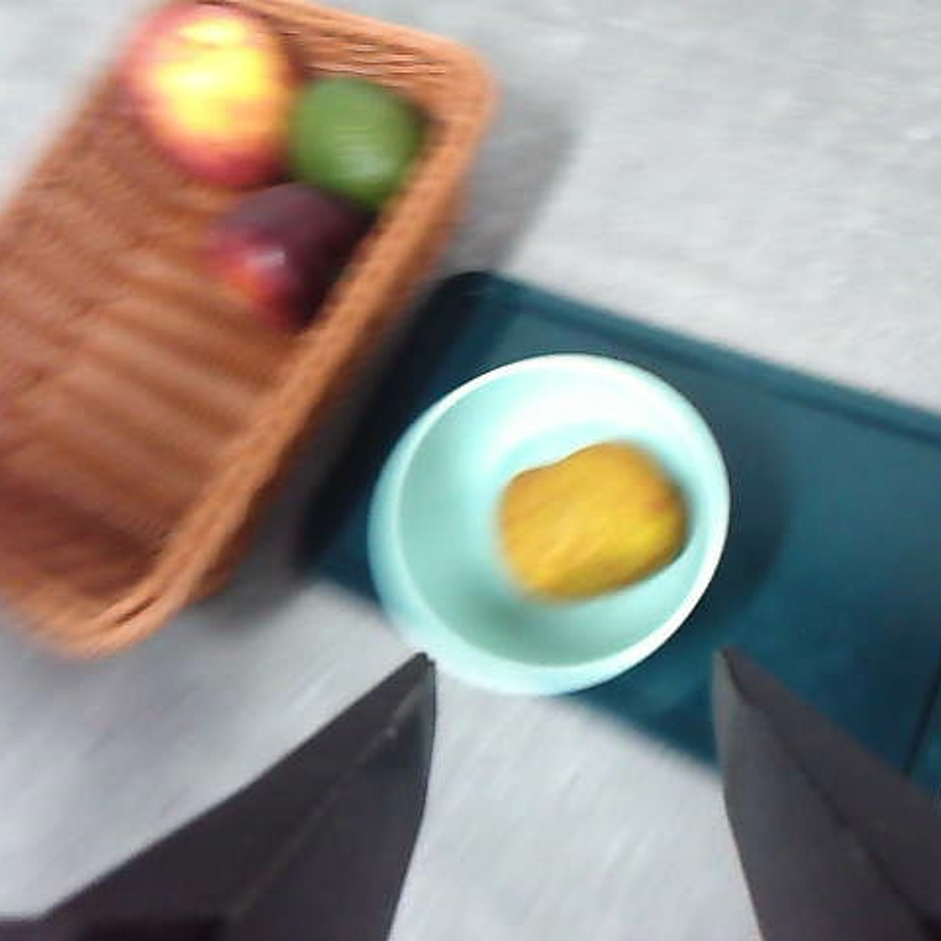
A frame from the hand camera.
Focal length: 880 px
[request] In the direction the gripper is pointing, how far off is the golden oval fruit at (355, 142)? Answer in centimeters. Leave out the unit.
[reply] 29.1
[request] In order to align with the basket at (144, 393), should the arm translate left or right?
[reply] left
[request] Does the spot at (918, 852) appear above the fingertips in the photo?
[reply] no
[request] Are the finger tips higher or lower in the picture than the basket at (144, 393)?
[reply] lower
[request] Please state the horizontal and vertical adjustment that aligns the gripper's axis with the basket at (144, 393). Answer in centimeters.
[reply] 19.8 left, then 4.4 down
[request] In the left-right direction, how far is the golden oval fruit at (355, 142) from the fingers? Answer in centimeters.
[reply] 9.0 left
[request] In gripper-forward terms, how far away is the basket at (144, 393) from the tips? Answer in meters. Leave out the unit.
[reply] 0.293
